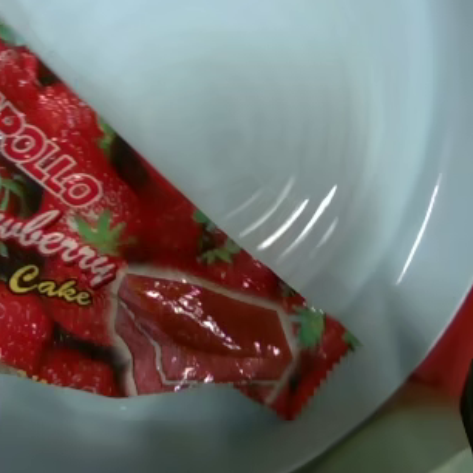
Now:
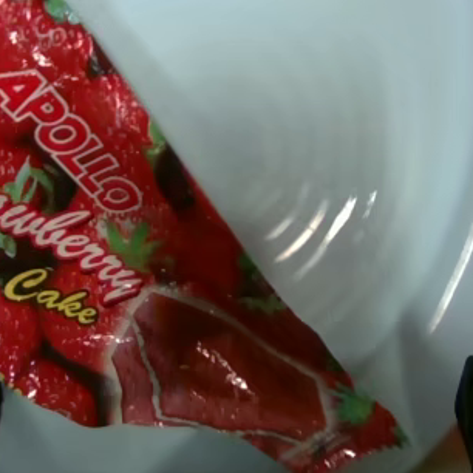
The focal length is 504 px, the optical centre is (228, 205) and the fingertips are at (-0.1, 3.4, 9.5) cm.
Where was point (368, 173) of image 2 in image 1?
[334, 152]
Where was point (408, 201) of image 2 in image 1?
[373, 178]
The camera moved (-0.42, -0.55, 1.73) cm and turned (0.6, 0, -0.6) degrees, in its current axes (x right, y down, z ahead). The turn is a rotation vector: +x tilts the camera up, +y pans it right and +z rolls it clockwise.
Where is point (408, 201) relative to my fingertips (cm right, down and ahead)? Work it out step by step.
In image 1: (373, 178)
Lens distortion: small
Corrected for the turn = (373, 178) rotated by (-0.6, 0, 0.6) degrees = (373, 185)
Shift in x = 373 − 408 = -35 px
Pixels from centre = 373 − 228 = 145 px
Depth = (focal length × move right − pixels from centre × move ahead) ÷ shift = (504 × (-0.42) − 145 × 1.73) ÷ (-35) = (-211.68 − 250.85) ÷ (-35) = -462.53 ÷ (-35) = 13.2 cm
Right of the camera = (x − centre x) × depth ÷ focal length = (408 − 228) × 13.2 ÷ 504 = 4.7 cm
Down from the camera = (y − centre y) × depth ÷ focal length = (201 − 205) × 13.2 ÷ 504 = -0.1 cm
From the fingertips = (right, down, depth) − fingertips = (4.7, -0.1, 13.2) − (-0.1, 3.4, 9.5) = (4.8, -3.5, 3.7) cm
Between the fingers? no
